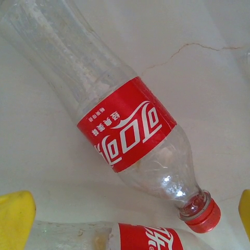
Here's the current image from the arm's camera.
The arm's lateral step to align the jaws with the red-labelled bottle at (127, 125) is 5 mm left.
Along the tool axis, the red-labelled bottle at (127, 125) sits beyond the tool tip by 50 mm.
